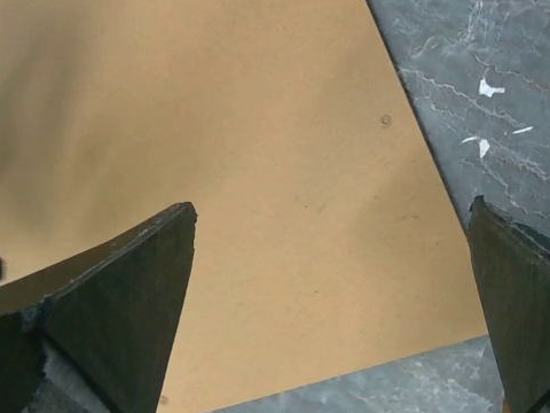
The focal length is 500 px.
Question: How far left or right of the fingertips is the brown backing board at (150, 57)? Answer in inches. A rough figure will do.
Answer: Left 4 in.

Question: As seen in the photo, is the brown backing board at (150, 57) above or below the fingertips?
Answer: Above.

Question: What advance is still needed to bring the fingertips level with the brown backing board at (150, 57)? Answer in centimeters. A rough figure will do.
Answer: Roughly 13 cm.

